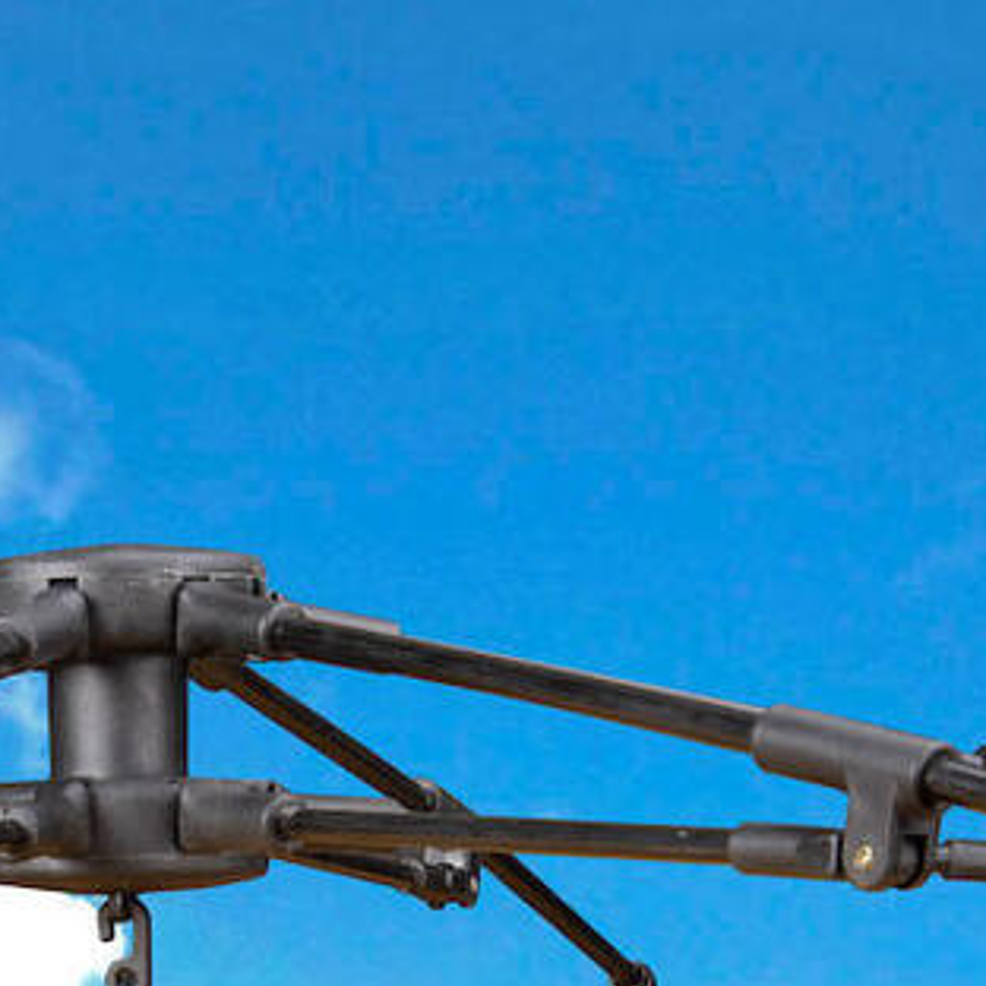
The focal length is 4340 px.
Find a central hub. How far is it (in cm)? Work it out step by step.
Position in the image: (121, 712)
Edge pixels: (115, 545), (127, 892)
Size in the image = sqrt((127 - 115)^2 + (892 - 545)^2) = 347 px
Physical size ≈ 10.4 cm
Depth = focal length * physical size / size in the image = 4340 * 10.4 / 347 = 130.1 cm
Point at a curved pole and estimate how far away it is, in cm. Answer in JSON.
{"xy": [523, 895], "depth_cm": 167.6}
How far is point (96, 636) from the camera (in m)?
1.28
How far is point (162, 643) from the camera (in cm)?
128.4
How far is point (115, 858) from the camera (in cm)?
130.4
